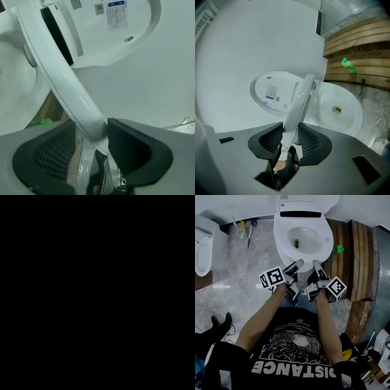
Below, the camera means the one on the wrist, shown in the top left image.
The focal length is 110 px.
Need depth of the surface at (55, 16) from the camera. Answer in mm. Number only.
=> 326
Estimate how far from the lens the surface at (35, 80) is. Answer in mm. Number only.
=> 423
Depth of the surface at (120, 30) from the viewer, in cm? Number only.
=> 46.3
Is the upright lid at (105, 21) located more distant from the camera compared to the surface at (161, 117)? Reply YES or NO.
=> NO
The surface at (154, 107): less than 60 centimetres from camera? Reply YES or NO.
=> NO
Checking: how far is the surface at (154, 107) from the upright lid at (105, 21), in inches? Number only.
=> 43.1
